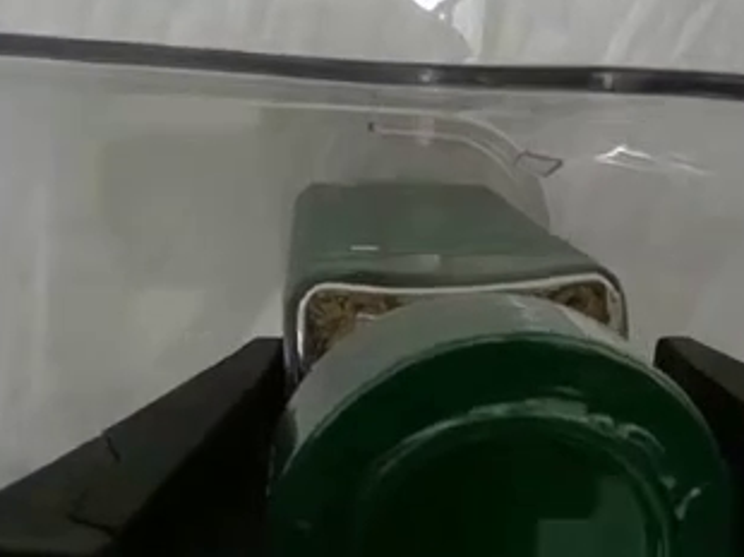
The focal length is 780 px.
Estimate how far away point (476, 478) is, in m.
0.076
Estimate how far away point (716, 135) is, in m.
0.180
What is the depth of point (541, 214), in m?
0.180
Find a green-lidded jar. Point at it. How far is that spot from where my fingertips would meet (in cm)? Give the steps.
Where the fingertips would meet: at (474, 371), depth ≈ 11.0 cm
Green-lidded jar: at (500, 502), depth ≈ 7.6 cm
Ahead = object depth - fingertip depth = 7.6 - 11.0 = -3.4 cm
Right of the fingertips ≈ -0.1 cm
Down from the fingertips ≈ 0.7 cm
Total distance = √(ahead² + right² + down²) = √((-3.4)² + (-0.1)² + 0.7²) = 3.5 cm
